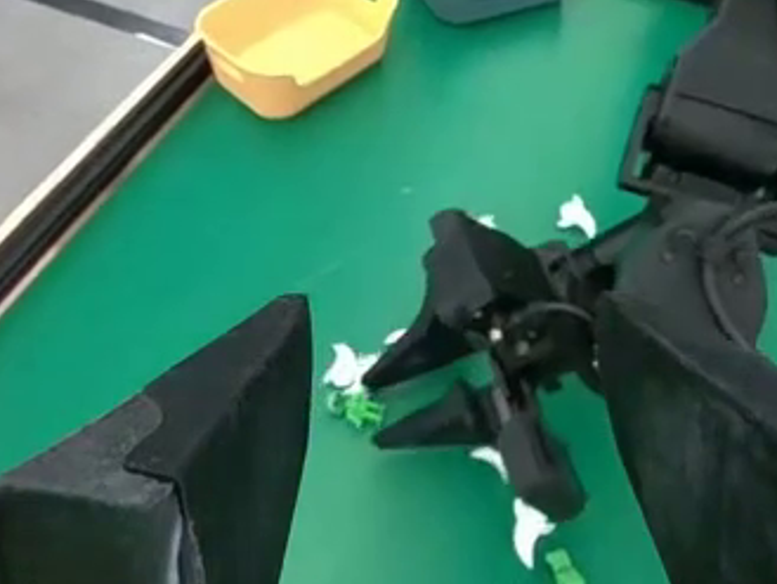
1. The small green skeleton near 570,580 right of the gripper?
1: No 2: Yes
2
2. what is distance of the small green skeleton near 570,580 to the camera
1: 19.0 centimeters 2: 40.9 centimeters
2
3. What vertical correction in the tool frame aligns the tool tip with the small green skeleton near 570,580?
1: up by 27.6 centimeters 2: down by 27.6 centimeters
2
